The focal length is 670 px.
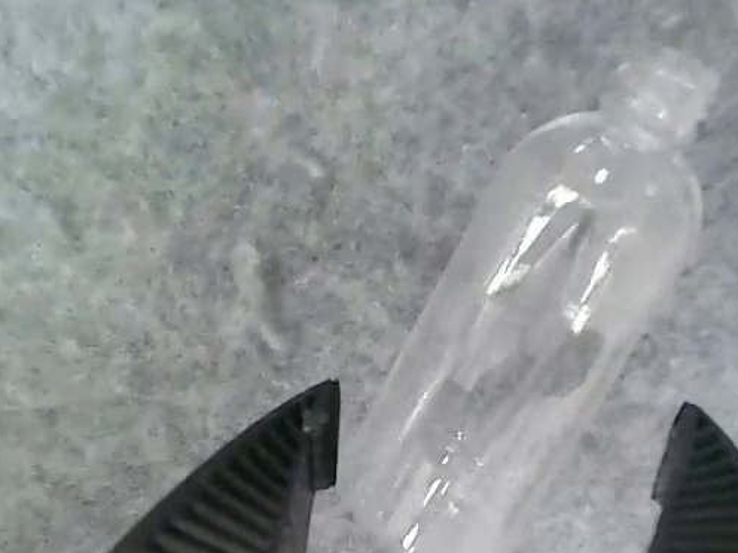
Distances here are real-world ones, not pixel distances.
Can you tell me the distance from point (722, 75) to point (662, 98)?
0.049ft

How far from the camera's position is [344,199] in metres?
0.154

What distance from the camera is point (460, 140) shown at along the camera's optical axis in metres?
0.152

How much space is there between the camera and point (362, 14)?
14.3cm

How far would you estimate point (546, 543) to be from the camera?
18.5 cm

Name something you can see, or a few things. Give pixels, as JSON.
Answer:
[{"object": "clear uncapped bottle", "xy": [549, 314]}]

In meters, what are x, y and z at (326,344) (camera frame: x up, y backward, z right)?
(-0.016, -0.163, -0.010)

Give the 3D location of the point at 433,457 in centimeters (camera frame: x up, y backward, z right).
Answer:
(-4.7, -17.4, 1.7)

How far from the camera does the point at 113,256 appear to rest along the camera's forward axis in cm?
15.4

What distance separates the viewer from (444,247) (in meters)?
0.158

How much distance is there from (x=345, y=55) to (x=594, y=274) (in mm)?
78

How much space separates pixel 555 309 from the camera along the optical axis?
16.5 cm

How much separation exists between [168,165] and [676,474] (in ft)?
0.384

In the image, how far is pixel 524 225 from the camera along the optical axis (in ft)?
0.520

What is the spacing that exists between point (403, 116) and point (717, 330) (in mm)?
99
